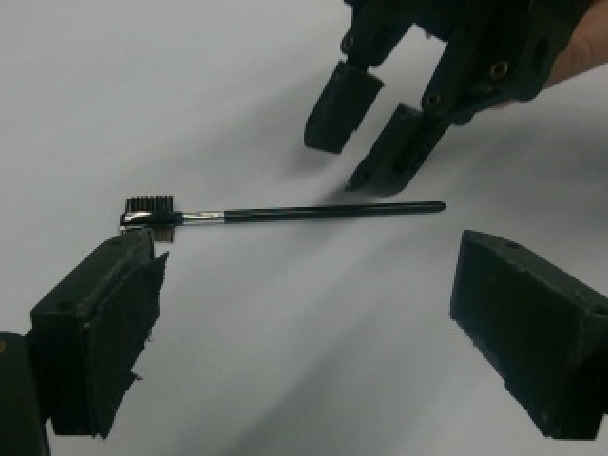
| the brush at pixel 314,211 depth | 21.5 centimetres |
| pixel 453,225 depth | 22.4 centimetres |
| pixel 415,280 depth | 20.1 centimetres |
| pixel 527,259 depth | 8.8 centimetres |
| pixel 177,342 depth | 16.7 centimetres |
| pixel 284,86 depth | 28.0 centimetres |
